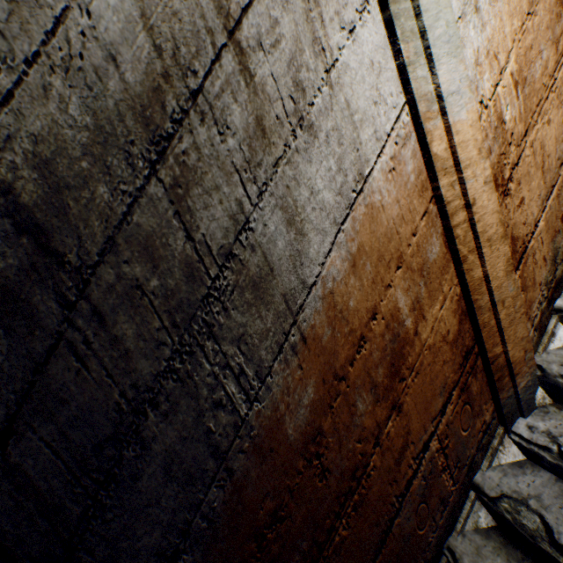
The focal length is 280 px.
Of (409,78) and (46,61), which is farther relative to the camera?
(409,78)

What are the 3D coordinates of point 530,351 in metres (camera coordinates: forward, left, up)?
(1.26, -1.12, -0.31)

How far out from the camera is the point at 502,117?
3.66 feet

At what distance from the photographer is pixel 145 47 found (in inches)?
25.5

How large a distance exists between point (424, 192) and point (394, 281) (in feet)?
1.13

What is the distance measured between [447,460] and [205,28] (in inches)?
68.0

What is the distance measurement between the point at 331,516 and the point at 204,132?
1329 millimetres

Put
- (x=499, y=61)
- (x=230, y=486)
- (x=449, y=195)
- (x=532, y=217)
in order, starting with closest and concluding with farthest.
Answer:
(x=230, y=486) < (x=449, y=195) < (x=499, y=61) < (x=532, y=217)

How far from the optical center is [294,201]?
86 cm

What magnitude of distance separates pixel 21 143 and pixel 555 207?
75.1 inches

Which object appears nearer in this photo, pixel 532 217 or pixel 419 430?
pixel 419 430

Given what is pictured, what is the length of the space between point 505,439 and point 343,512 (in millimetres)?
833

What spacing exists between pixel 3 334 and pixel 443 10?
1558mm

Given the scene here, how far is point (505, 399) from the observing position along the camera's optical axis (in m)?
1.23

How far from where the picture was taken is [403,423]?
109cm

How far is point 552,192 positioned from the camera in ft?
4.14

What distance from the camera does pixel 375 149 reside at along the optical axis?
934mm

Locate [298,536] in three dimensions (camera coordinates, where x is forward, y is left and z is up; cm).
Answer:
(98, -6, -88)

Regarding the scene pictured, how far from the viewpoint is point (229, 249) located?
31.6 inches

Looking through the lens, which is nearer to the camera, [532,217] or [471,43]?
[471,43]

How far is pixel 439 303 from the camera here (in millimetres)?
1096

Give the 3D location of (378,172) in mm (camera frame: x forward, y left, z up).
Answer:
(947, -327, 365)

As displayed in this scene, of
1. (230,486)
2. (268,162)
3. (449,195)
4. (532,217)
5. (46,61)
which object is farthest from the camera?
(532,217)
